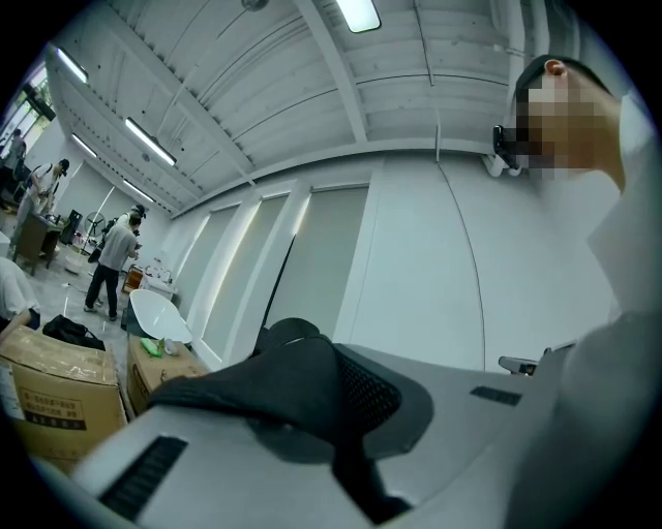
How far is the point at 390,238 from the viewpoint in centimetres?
95.9

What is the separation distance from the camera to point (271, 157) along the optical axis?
69.55 inches

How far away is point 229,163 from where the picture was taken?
1920 millimetres

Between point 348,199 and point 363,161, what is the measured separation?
423mm

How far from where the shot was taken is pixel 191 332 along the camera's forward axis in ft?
4.676

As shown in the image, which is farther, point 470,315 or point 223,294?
point 223,294

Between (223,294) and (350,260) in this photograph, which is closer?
(350,260)

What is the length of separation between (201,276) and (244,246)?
0.967 meters

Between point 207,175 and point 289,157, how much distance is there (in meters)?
1.905

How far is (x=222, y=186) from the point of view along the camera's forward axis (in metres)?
2.221

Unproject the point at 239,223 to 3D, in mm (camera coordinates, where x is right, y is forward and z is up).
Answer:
(-1237, 1941, 603)

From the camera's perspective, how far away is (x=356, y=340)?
0.800 meters

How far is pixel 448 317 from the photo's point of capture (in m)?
0.657

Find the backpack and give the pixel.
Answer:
(271, 378)

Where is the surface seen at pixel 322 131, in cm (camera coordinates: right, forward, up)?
(-7.3, 131.6, 140.7)

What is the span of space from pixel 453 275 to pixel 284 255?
136.9 centimetres

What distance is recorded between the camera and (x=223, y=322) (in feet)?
4.831

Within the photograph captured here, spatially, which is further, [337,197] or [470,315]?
[337,197]
